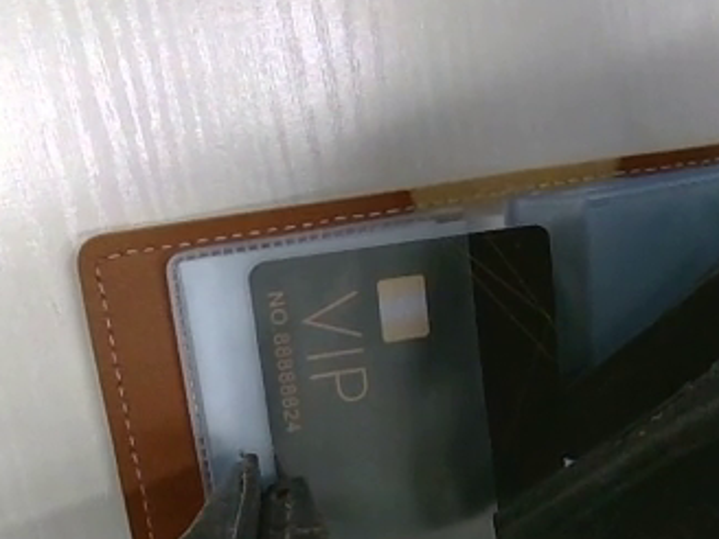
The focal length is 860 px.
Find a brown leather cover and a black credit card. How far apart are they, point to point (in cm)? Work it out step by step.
Brown leather cover: pixel (121, 264), depth: about 14.4 cm
Black credit card: pixel (408, 356), depth: about 15.0 cm
Gap across the image: about 5.1 cm
Depth gap = 15.0 - 14.4 = 0.6 cm
Straight-line distance = sqrt(gap across the image^2 + depth gap^2) = sqrt(5.1^2 + 0.6^2) = 5.1 cm
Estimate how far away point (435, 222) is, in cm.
15.0
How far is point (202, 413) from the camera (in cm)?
14.9
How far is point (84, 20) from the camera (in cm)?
13.7
